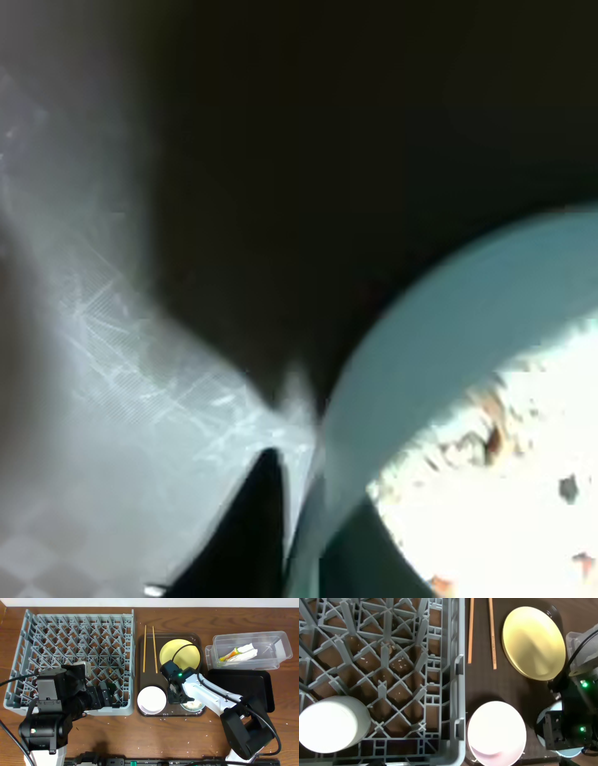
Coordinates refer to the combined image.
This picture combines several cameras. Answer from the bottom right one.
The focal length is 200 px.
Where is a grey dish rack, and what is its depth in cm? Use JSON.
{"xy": [395, 657], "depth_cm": 34.4}
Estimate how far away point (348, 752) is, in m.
0.296
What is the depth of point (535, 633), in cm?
49.4
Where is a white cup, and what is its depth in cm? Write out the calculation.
Pixel: (331, 724)
Edge pixels: (323, 699), (342, 749)
Span in pixels = sqrt((342 - 323)^2 + (749 - 699)^2) = 53 px
Actual span: about 6.0 cm
Depth = focal length * actual span / span in pixels = 200 * 6.0 / 53 = 22.6 cm
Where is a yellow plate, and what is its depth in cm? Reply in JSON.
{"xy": [533, 634], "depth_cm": 49.0}
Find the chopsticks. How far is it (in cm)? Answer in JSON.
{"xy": [471, 626], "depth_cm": 41.8}
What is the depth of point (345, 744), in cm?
22.3
